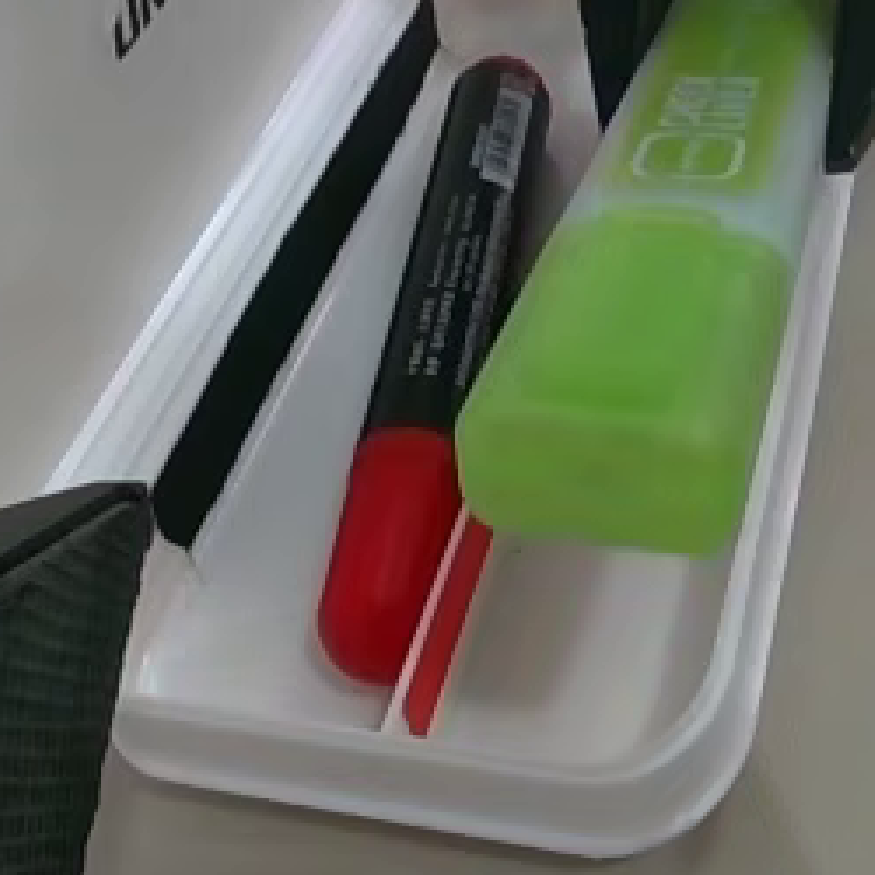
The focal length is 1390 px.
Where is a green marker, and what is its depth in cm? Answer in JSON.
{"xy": [610, 425], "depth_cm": 12.9}
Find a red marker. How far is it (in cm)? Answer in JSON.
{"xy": [400, 509], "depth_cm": 18.7}
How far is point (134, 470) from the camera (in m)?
0.20
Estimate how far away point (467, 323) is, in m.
0.21
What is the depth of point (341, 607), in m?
0.18
